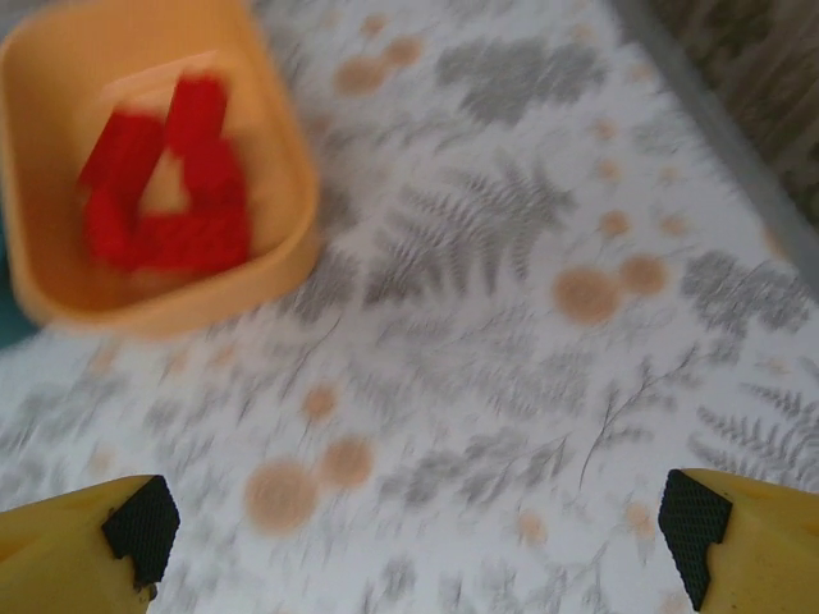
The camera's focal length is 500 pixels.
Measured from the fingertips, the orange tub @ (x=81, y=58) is 0.40 m away.
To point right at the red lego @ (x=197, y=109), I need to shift 0.15 m to the left and 0.05 m up.
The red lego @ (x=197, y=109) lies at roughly 0.35 m from the camera.
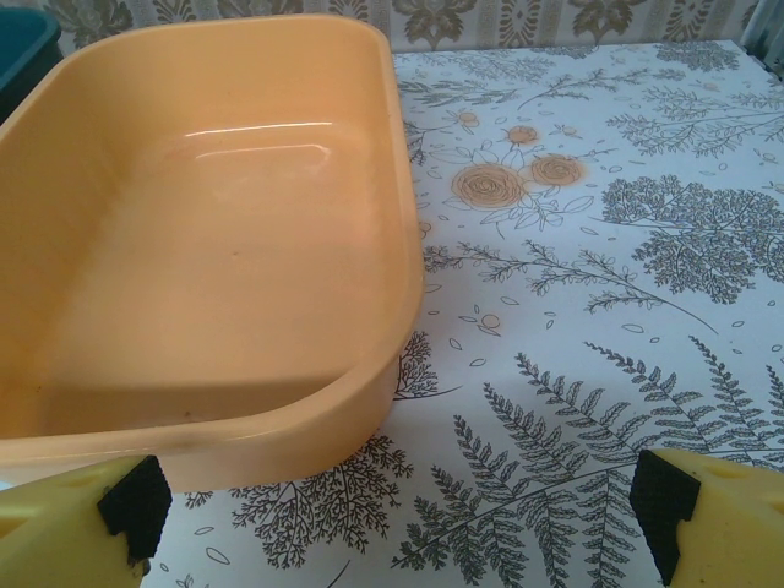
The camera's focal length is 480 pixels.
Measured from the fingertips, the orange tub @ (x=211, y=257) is 0.17 m away.
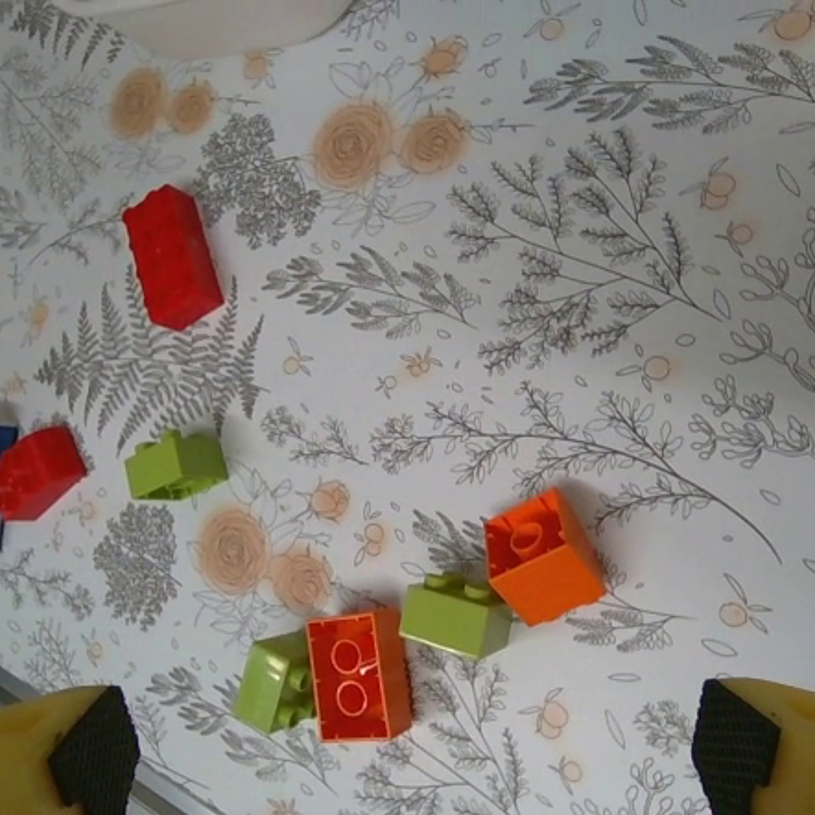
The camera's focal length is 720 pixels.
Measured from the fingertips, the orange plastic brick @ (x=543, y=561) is 0.16 m away.
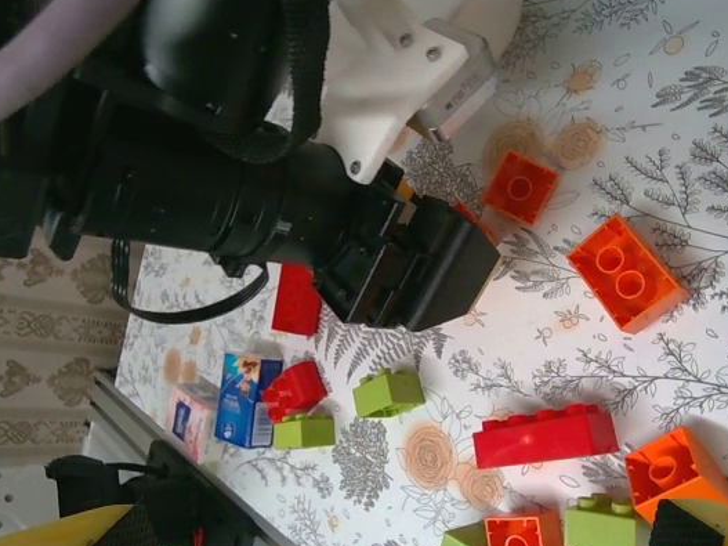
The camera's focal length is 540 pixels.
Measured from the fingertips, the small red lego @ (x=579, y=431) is 0.17 m away.
